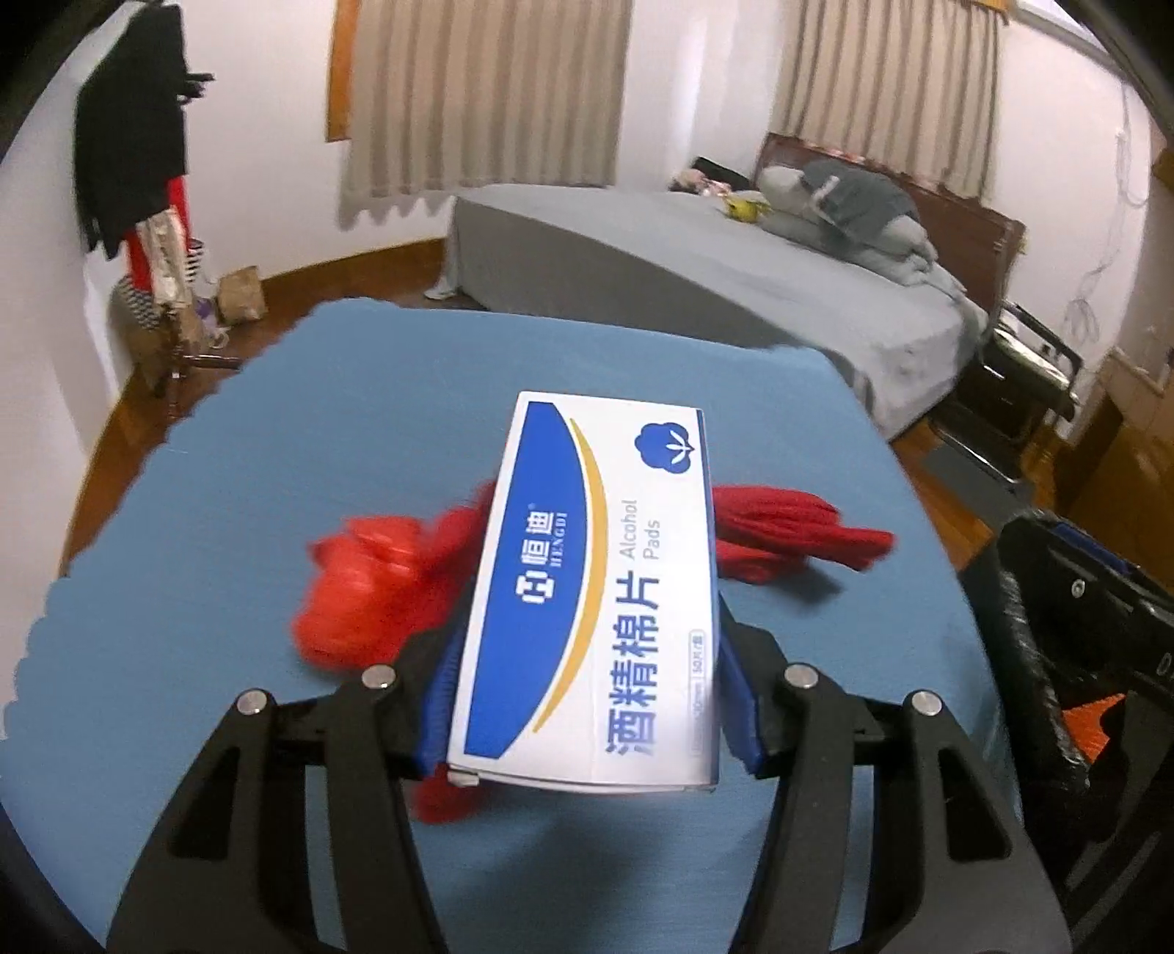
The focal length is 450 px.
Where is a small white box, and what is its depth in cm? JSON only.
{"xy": [585, 687], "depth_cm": 8.2}
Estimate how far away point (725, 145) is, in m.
2.504
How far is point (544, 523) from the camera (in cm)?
10.3
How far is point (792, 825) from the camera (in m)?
0.042
